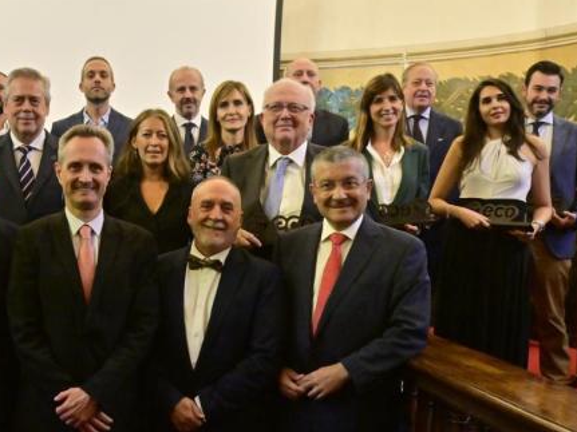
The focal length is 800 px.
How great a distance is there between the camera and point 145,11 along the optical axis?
7631 millimetres

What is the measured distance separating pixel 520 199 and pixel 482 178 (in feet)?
0.65

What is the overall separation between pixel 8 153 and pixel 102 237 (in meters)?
1.13

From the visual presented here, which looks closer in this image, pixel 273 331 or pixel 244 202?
pixel 273 331

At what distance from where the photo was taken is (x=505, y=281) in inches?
129

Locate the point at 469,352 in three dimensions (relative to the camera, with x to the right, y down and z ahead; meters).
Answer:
(0.54, 0.43, 2.60)

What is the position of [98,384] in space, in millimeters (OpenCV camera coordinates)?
(-528, 472, 2166)

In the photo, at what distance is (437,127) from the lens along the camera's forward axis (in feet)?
16.5

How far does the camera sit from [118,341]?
7.39 feet

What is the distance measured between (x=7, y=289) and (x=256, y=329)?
750 mm

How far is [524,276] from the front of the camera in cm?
328

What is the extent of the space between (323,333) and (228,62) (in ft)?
18.7

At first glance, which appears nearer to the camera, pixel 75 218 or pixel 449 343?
pixel 75 218

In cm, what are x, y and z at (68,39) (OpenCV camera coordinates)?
(-208, -169, 748)

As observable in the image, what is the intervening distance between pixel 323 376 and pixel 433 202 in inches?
51.1

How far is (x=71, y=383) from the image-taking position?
217 cm

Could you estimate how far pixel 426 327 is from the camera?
7.79ft

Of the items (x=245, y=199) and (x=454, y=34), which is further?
(x=454, y=34)

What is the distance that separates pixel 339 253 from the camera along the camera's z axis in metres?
2.45

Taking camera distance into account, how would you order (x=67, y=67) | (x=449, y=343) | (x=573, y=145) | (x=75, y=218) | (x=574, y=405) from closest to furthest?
(x=574, y=405) < (x=75, y=218) < (x=449, y=343) < (x=573, y=145) < (x=67, y=67)

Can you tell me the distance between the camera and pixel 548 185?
355 cm

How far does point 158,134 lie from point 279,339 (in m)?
0.94

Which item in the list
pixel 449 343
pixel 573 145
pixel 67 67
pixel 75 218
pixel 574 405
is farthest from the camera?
pixel 67 67
